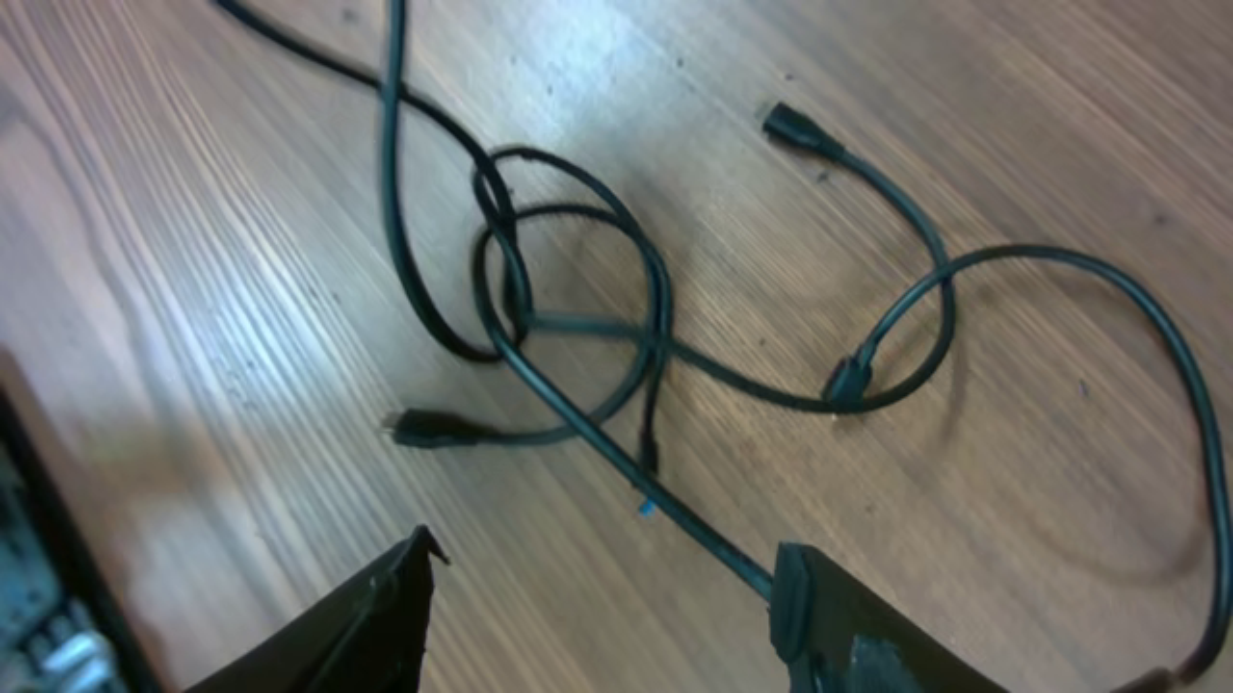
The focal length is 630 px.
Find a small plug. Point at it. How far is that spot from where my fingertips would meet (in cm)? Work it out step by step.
Where the fingertips would meet: pixel (608, 574), depth ≈ 9.5 cm
Small plug: pixel (790, 126), depth ≈ 29.7 cm
Forward = object depth - fingertip depth = 29.7 - 9.5 = 20.2 cm
Right of the fingertips ≈ 8.6 cm
Down from the fingertips ≈ -13.9 cm
Total distance = sqrt(forward^2 + right^2 + down^2) = sqrt(20.2^2 + 8.6^2 + (-13.9)^2) = 26.0 cm
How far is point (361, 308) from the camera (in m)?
0.351
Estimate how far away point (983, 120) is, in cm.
28.0
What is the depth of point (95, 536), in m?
0.387
